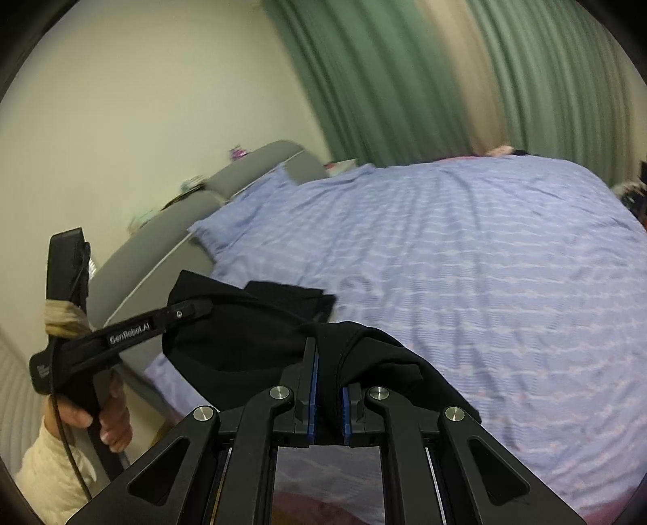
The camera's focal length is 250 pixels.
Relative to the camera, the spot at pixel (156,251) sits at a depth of 0.916 m.
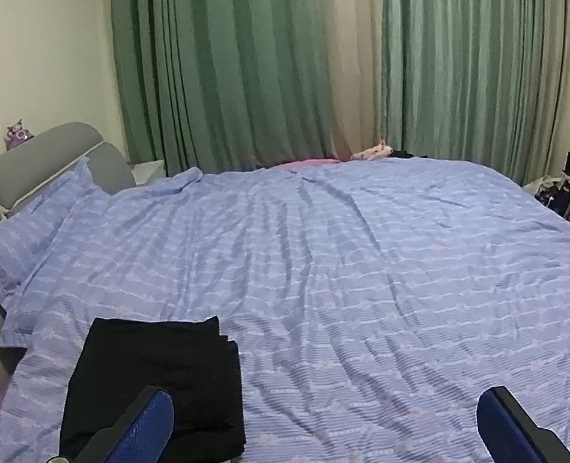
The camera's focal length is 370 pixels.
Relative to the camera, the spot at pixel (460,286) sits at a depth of 0.827 m.
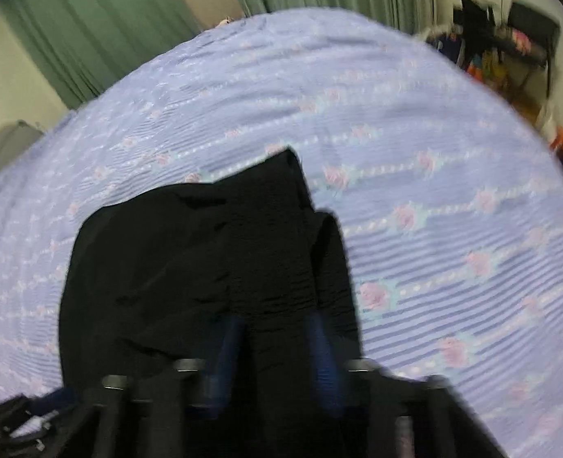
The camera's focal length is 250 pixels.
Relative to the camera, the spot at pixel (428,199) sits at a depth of 0.169 m.
